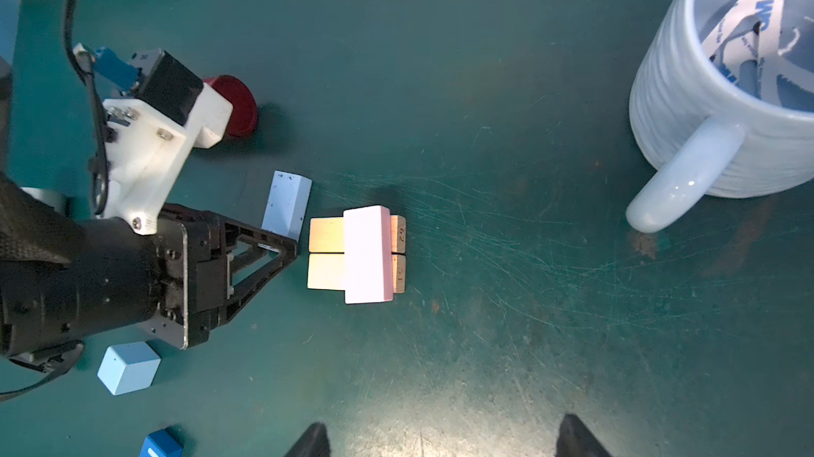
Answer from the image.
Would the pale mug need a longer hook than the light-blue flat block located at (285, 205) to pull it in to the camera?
No
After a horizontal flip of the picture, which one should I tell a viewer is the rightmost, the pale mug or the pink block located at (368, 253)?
The pink block
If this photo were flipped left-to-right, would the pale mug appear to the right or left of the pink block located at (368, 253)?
Left
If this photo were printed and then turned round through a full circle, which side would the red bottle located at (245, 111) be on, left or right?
Left
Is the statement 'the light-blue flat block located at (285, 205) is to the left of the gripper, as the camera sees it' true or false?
True
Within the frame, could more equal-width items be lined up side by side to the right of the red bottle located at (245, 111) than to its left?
Yes
